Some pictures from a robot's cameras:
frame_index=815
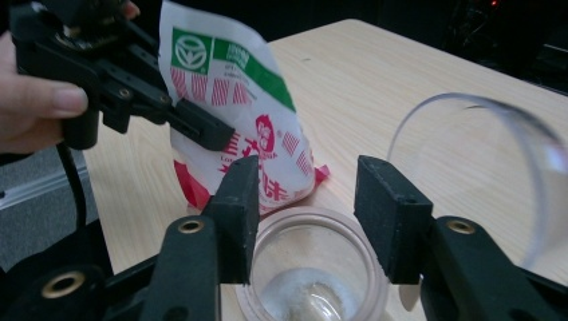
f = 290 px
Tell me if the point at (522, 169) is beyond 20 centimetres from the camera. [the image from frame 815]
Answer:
yes
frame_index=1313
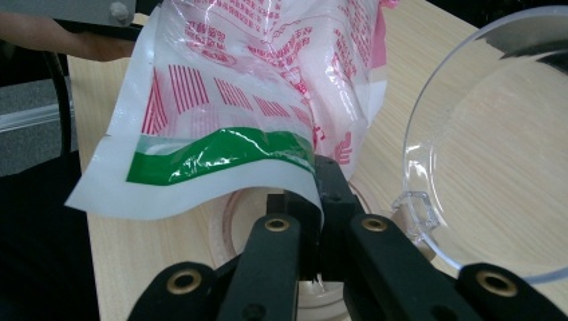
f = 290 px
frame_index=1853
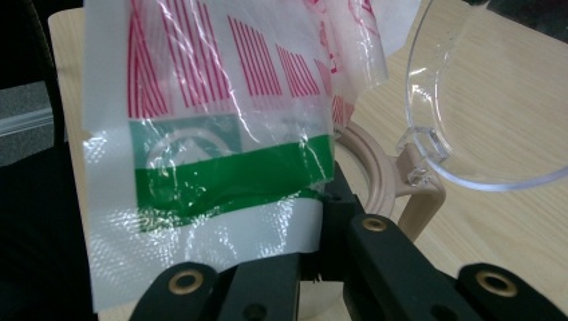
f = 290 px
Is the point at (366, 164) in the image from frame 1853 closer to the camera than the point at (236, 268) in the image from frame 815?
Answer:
no
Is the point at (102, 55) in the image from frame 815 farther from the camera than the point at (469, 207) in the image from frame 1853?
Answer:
no
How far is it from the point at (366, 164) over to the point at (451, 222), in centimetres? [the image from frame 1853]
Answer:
12.8
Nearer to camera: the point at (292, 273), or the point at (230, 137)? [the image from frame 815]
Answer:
point at (230, 137)
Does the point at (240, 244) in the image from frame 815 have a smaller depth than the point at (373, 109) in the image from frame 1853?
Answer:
yes
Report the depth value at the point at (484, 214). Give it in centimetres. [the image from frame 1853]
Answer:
21.9
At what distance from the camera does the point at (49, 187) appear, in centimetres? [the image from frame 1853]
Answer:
30.5
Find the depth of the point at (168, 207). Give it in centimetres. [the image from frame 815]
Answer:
30.3
